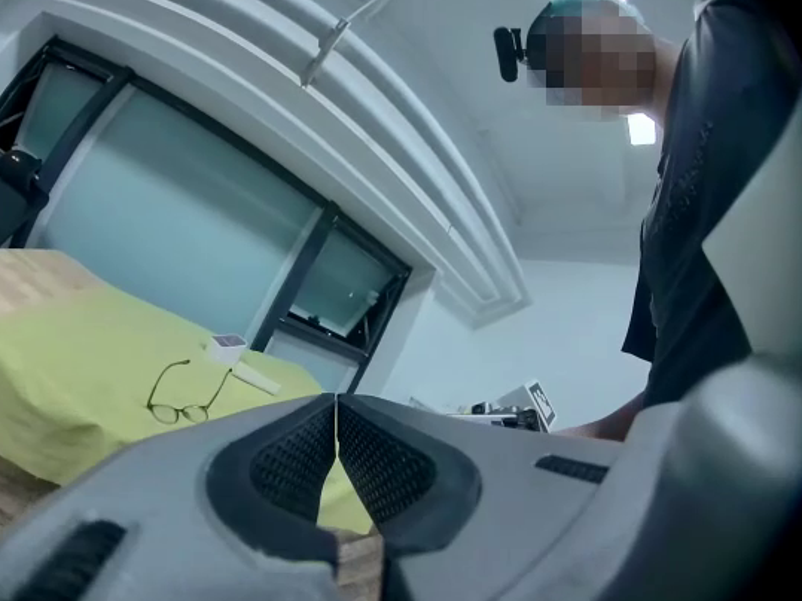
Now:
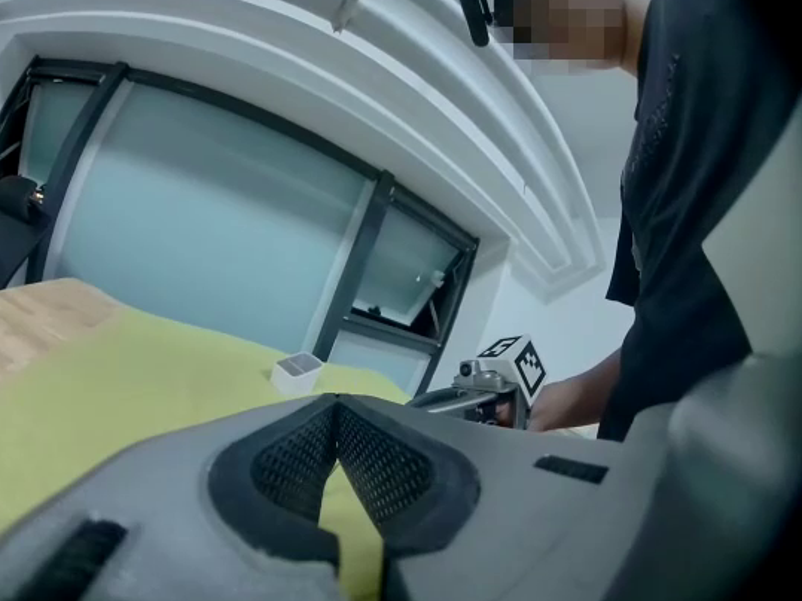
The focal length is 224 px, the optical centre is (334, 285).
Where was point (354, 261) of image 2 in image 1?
[295, 273]
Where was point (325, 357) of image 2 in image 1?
[260, 349]
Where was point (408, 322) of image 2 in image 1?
[344, 333]
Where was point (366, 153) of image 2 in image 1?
[318, 185]
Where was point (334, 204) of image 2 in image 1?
[285, 223]
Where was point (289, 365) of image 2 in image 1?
[222, 340]
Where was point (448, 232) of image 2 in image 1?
[384, 259]
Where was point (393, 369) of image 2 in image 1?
[321, 371]
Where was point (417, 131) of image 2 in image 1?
[361, 173]
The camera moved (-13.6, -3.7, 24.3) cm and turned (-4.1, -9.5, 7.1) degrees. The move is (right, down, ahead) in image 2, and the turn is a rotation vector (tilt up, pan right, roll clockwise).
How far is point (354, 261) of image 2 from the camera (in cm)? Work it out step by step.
In image 1: (295, 273)
Lens distortion: small
Without the rotation = (295, 273) rotated by (4.1, 9.5, -7.1) degrees = (330, 260)
Disparity in x = 330 - 354 = -24 px
Pixels from centre = 330 - 334 = -4 px
Depth = (focal length × move right - pixels from centre × move ahead) / disparity = (224 × (-13.6) - (-4) × 24.3) / (-24) = (-3046.4 - (-97.2)) / (-24) = -2949.2 / (-24) = 122.9 cm
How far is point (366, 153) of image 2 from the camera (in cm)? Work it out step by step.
In image 1: (318, 185)
Lens distortion: too large to triangulate
Depth by eye ≈ 107.8 cm
